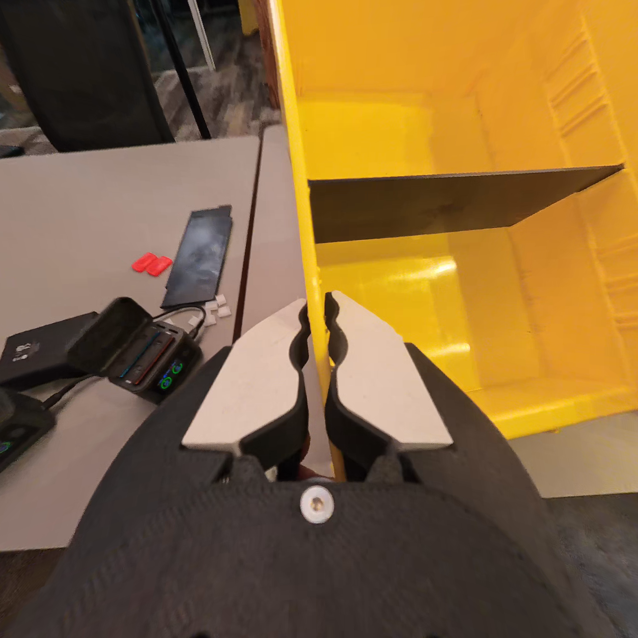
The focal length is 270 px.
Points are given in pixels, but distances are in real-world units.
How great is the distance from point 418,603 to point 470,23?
1.014 ft

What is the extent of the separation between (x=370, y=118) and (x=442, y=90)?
0.230 ft

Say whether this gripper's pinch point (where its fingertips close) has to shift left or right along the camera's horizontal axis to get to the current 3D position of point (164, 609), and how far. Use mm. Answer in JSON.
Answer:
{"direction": "left", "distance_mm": 22}

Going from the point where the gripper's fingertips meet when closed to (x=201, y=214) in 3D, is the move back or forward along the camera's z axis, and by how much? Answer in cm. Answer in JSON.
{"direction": "forward", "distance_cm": 33.5}

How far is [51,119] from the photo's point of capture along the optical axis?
817 millimetres

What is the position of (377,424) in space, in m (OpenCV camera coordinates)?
(0.015, 0.026, 0.067)

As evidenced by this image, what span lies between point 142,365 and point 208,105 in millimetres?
3251

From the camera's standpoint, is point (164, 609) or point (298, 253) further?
point (298, 253)

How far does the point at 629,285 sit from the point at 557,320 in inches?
1.76

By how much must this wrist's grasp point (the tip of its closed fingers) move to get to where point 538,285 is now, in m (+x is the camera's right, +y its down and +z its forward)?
(0.173, -0.016, 0.069)

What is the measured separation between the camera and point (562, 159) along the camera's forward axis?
19.0cm

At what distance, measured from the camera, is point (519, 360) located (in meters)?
0.210

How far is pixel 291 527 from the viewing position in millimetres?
46

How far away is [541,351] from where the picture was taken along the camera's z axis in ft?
0.698

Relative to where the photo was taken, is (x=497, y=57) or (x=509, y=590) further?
(x=497, y=57)

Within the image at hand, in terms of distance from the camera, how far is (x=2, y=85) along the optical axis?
2.555m

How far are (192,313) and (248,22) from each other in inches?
212.44

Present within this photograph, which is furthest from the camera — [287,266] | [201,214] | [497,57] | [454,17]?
[201,214]

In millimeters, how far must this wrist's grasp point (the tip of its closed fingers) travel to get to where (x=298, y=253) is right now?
271

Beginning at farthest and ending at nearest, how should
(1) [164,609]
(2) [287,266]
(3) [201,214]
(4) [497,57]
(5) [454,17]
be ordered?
(3) [201,214], (2) [287,266], (4) [497,57], (5) [454,17], (1) [164,609]

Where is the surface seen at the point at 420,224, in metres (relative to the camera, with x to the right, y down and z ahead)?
(0.075, -0.069, 0.197)

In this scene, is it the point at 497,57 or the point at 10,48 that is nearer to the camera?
the point at 497,57

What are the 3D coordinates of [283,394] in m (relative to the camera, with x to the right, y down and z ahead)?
(-0.010, 0.021, 0.075)

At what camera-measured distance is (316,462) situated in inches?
9.74

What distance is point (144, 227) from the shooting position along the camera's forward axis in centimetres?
47.0

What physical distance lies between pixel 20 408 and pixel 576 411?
454 millimetres

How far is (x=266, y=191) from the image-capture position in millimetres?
496
